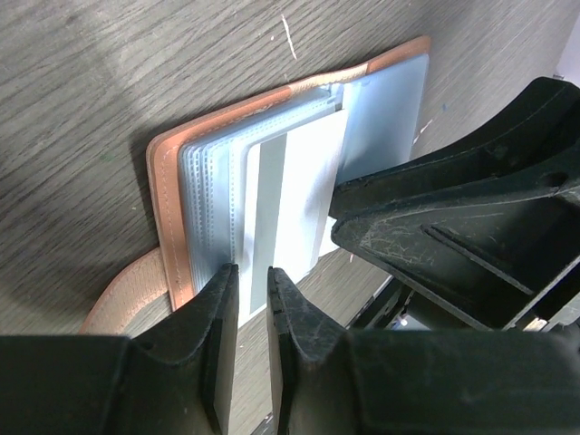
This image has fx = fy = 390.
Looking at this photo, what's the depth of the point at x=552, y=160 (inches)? 6.0 in.
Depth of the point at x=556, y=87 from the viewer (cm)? 18.1 cm, roughly.
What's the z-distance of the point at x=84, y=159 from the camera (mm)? 95 mm, roughly.
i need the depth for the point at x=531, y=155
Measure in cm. 18.3 cm or so.
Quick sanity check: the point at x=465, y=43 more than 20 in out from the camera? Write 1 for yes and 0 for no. 0
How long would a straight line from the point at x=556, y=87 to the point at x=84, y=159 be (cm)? My estimate is 19.3 cm.
